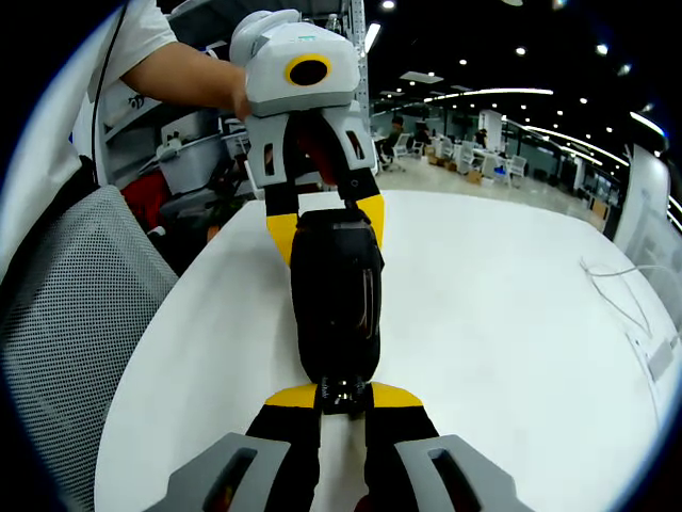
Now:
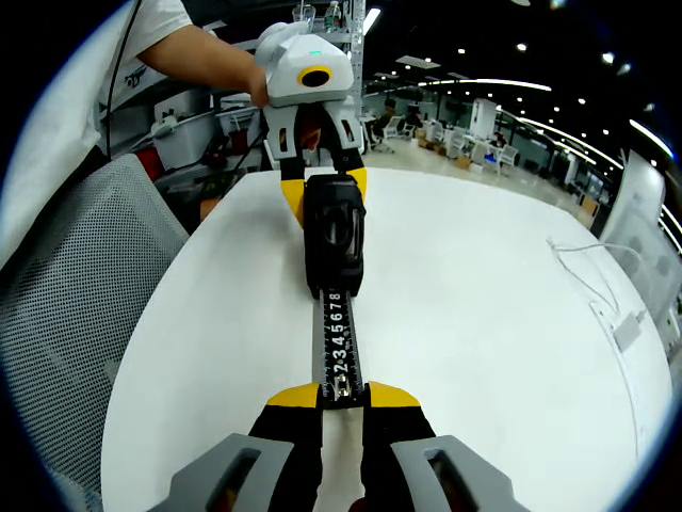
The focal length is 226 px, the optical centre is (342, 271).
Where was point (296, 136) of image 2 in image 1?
[286, 154]
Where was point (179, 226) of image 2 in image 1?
[166, 267]
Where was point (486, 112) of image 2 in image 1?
[492, 123]
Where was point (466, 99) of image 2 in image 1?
[471, 112]
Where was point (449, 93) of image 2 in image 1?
[454, 107]
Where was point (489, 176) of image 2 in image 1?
[500, 189]
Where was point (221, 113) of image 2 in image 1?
[227, 136]
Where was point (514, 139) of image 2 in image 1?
[521, 148]
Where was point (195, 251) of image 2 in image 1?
[181, 298]
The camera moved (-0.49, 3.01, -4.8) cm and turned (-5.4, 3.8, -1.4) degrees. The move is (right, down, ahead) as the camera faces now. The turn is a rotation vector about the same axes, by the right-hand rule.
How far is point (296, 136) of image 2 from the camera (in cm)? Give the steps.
Same point in image 1: (286, 154)
Lens distortion: too large to triangulate
Estimated depth ≈ 18.6 cm
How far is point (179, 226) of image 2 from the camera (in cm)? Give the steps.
Same point in image 1: (166, 267)
Lens distortion: too large to triangulate
Estimated depth ≈ 26.2 cm
